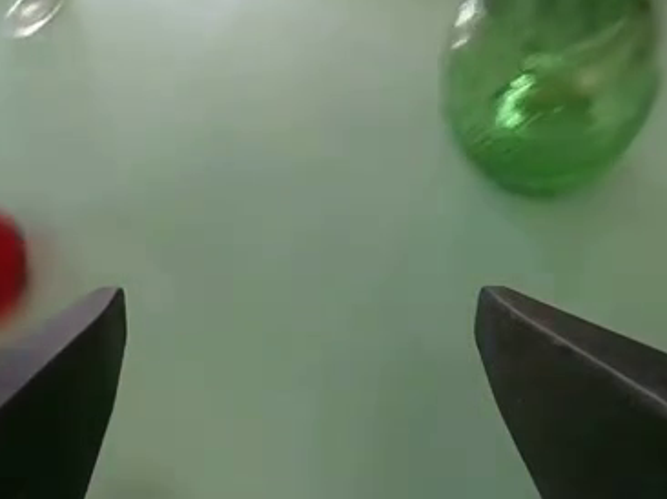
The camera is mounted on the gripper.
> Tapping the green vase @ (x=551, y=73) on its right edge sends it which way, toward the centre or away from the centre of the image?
Toward the centre
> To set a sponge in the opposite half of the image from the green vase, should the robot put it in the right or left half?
Left
